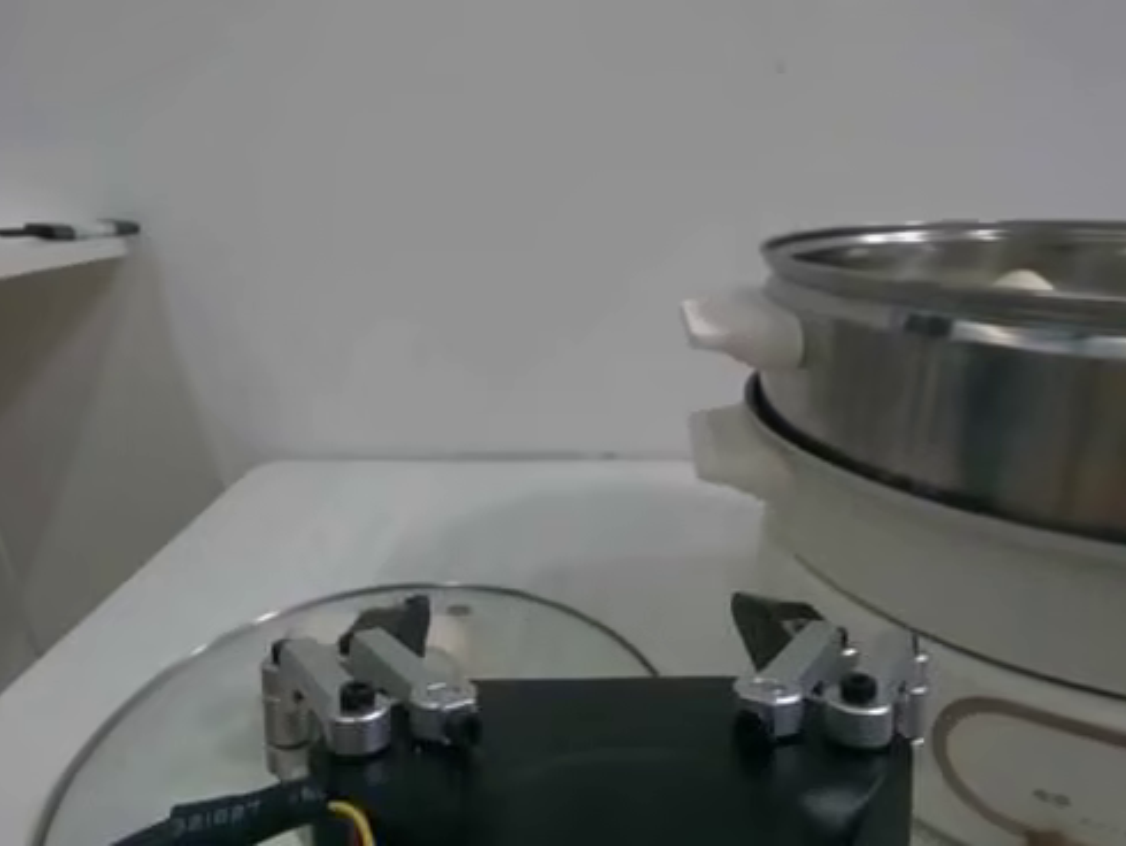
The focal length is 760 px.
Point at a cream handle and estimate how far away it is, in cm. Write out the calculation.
Position in the image: (738, 325)
Endpoints: (685, 328), (800, 328)
Size in pixels = 800 - 685 = 115 px
Actual size ≈ 4.7 cm
Depth = focal length × actual size / size in pixels = 760 × 4.7 / 115 = 31.1 cm
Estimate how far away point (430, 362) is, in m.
0.680
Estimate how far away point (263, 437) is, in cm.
71.5
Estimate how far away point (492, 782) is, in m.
0.141
